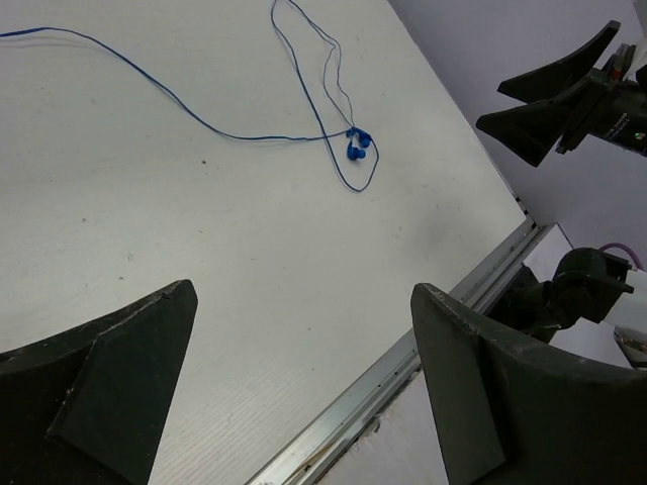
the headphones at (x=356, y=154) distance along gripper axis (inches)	13.2
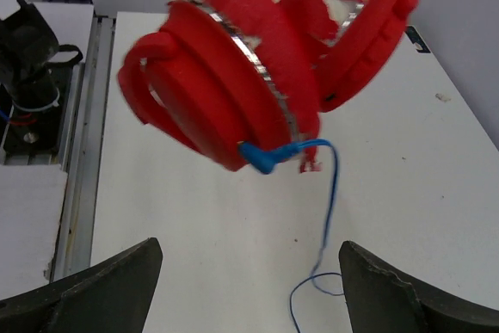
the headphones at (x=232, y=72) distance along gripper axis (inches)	1.1
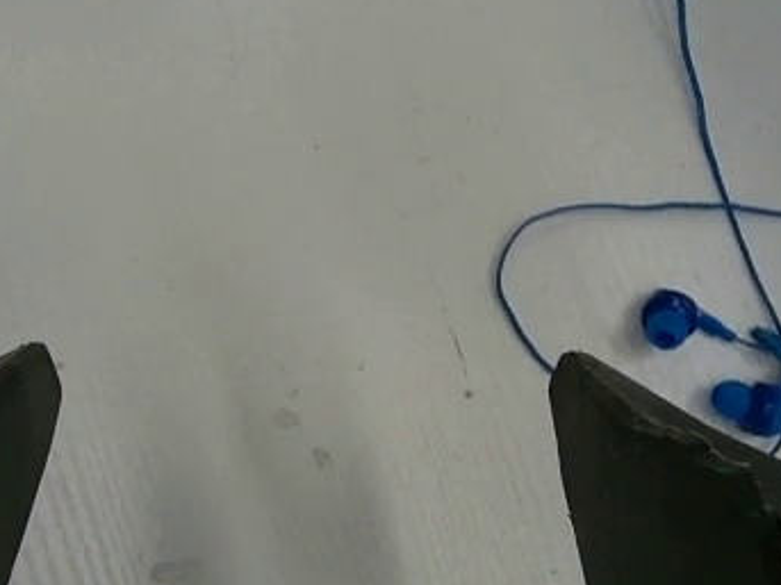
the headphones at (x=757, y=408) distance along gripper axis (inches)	2.1
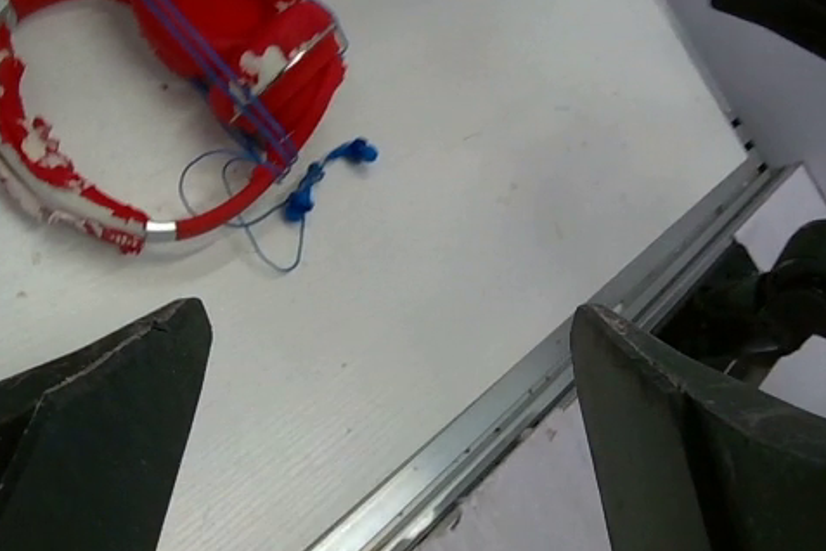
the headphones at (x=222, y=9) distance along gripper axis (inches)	9.7
